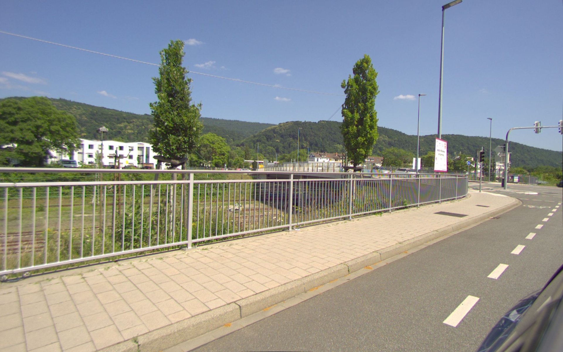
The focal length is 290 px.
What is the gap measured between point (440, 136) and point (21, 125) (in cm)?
7680

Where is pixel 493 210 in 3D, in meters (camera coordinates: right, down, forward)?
(8.32, 1.40, 11.24)

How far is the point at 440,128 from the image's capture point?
14.0 meters

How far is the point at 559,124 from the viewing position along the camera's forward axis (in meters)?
26.4

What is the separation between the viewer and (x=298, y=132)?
62.7m

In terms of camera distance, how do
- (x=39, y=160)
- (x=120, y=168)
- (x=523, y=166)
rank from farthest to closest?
(x=39, y=160) > (x=523, y=166) > (x=120, y=168)

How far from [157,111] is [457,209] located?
35.6 feet

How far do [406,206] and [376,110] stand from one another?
3.73 metres

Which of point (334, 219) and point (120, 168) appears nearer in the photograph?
point (120, 168)

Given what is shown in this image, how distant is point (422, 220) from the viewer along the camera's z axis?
27.1ft

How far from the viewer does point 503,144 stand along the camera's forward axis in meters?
24.9

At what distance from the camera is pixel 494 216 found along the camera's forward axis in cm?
1056

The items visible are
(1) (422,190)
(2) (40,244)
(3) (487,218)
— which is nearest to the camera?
(3) (487,218)

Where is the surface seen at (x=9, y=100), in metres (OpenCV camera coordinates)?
(-55.86, -14.41, 60.56)

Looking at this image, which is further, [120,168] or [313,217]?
[313,217]

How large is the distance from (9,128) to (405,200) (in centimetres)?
7678

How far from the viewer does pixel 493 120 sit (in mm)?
43310

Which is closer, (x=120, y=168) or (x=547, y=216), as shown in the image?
(x=120, y=168)

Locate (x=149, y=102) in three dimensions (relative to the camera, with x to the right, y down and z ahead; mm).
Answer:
(-2469, -1293, 5604)

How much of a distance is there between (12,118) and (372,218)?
77.1 meters

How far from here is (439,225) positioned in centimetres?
765

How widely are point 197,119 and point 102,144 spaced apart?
16930 millimetres

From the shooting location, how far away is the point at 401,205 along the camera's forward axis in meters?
10.4
